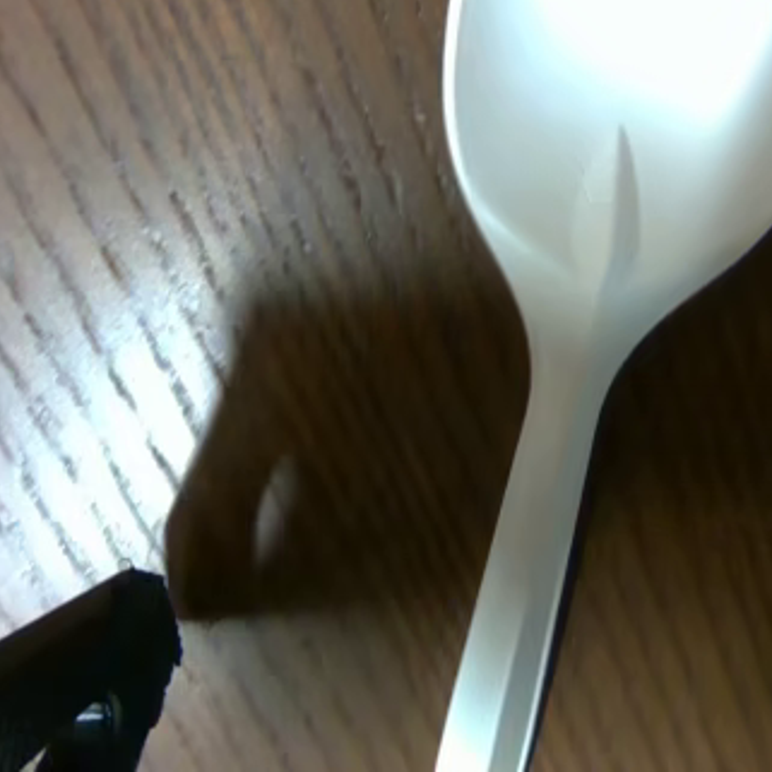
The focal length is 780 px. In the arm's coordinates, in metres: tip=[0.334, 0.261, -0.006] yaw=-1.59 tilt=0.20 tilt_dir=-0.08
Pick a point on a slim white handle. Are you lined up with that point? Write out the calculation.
Slim white handle: at (501, 679)
Going straight down, the gripper lands at: (473, 596)
Offset right in the picture ~ 0.003 m
Offset up in the picture ~ -0.012 m
Picture right, in the arm's axes = (cos(yaw), sin(yaw)) = (cos(-1.59), sin(-1.59)) = (-0.019, -1.000)
Picture up, in the arm's axes = (-sin(yaw), cos(yaw)) = (1.000, -0.019)
Move = offset right * picture right + offset up * picture up = 0.003 * (-0.019, -1.000) + (-0.012) * (1.000, -0.019) = (-0.012, -0.003) m
Goal = tip + move = (0.334, 0.261) + (-0.012, -0.003) = (0.322, 0.258) m
Length of the move = sqrt((-0.012)**2 + (-0.003)**2) = 0.012 m
Lined up (within 0.02 m)? 0.012 < 0.02, so yes
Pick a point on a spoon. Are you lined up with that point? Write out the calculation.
Spoon: at (655, 39)
Going straight down, the gripper lands at: (473, 596)
Offset right in the picture ~ 0.018 m
Offset up in the picture ~ 0.066 m
Picture right, in the arm's axes = (cos(yaw), sin(yaw)) = (cos(-1.59), sin(-1.59)) = (-0.019, -1.000)
Picture up, in the arm's axes = (-sin(yaw), cos(yaw)) = (1.000, -0.019)
Move = offset right * picture right + offset up * picture up = 0.018 * (-0.019, -1.000) + 0.066 * (1.000, -0.019) = (0.066, -0.019) m
Goal = tip + move = (0.334, 0.261) + (0.066, -0.019) = (0.400, 0.242) m
Length of the move = sqrt(0.066**2 + (-0.019)**2) = 0.069 m
Lined up (within 0.02 m)? 0.069 >= 0.02, so no
